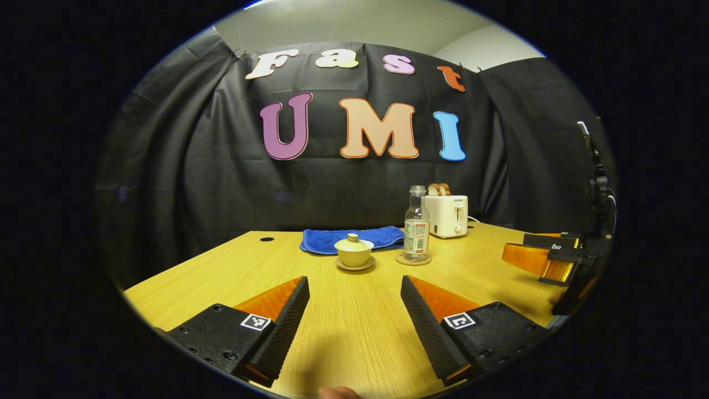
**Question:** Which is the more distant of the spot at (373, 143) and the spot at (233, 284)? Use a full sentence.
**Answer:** Of the spot at (373, 143) and the spot at (233, 284), the camera is farther from the spot at (373, 143).

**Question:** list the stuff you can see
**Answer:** A lidded cup on a saucer, a clear bottle on a coaster, a blue cloth, a white toaster with bread, colorful wall letters, a black curtain, a wood table, black and orange grippers, and a bit of a fingertip at the bottom edge.

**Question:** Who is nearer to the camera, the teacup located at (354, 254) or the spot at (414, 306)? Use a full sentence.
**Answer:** Of the two, the teacup located at (354, 254) and the spot at (414, 306), the one nearest the camera is the spot at (414, 306).

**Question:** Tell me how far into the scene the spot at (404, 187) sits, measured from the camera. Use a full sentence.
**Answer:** From where the picture was taken, the spot at (404, 187) is about 721 millimeters away.

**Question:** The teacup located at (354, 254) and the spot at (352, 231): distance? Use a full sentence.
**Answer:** From the teacup located at (354, 254) to the spot at (352, 231) it is 241 millimeters.

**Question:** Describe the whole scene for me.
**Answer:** A wide fisheye view shows a light wood table against a black curtain with colorful letters reading "Fast UMI". On the table are a pale lidded cup on a saucer, a clear bottle on a round coaster, a folded blue cloth and a white toaster with bread in it. Two black and orange gripper jaws reach in from the bottom, and another black and orange gripper is at the right.

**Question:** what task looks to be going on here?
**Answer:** It looks like a tabletop manipulation setup with the gripper open and holding nothing, but the exact task isn't clear from this frame.

